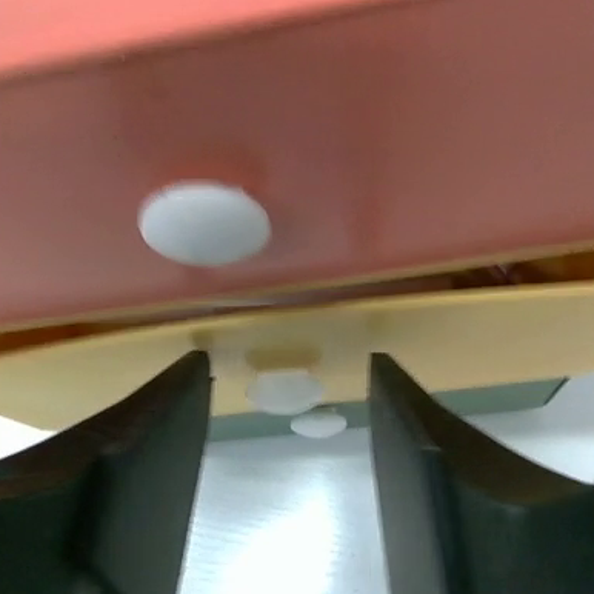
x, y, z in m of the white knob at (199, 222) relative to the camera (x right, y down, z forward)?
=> [-0.019, -0.012, 0.102]
